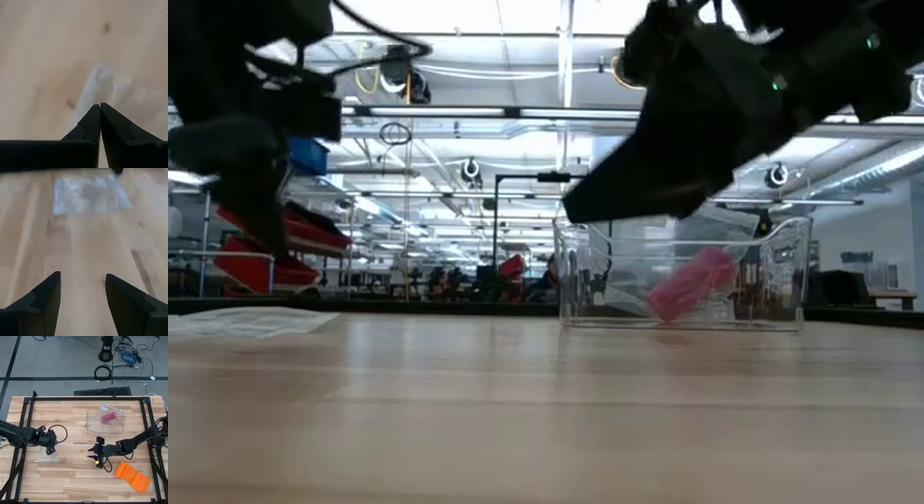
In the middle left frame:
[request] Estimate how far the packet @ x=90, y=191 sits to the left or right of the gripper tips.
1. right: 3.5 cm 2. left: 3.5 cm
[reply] 1.
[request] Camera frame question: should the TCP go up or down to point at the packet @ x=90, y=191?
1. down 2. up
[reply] 2.
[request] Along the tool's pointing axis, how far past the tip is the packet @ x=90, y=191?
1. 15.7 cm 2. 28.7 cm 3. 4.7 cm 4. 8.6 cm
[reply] 2.
